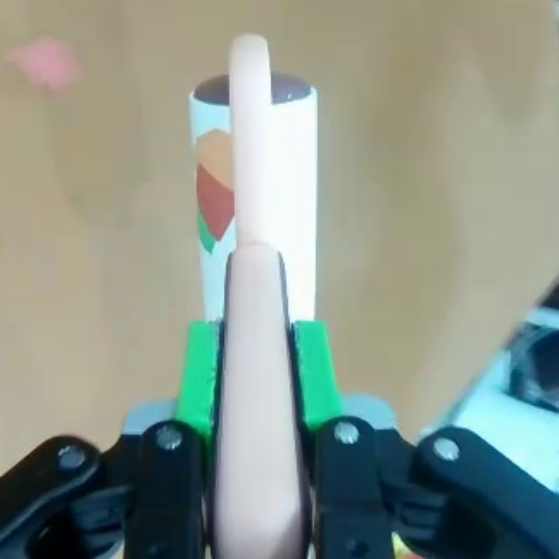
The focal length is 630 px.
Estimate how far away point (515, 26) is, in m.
0.655
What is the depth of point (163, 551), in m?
0.084
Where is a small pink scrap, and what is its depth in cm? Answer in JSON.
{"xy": [47, 68], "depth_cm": 28.5}
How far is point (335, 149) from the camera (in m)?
0.443
